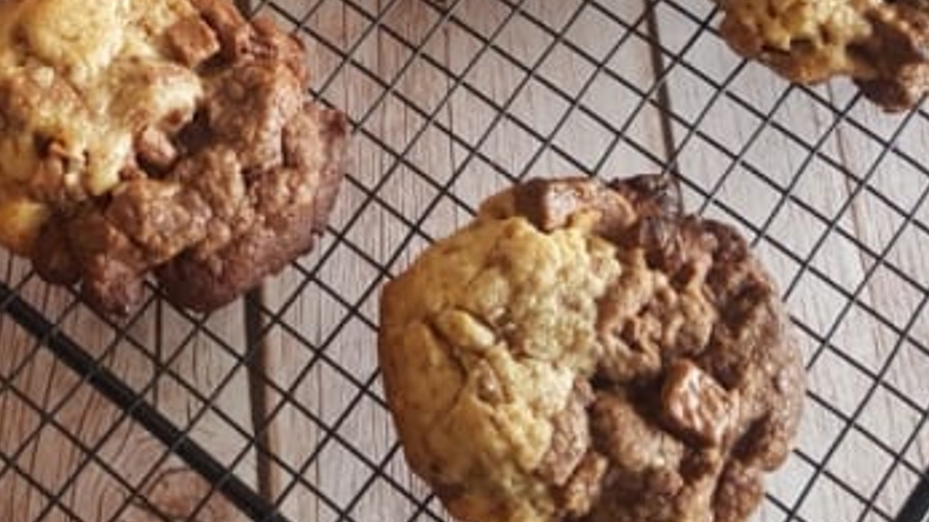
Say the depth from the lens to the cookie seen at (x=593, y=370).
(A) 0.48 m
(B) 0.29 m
A

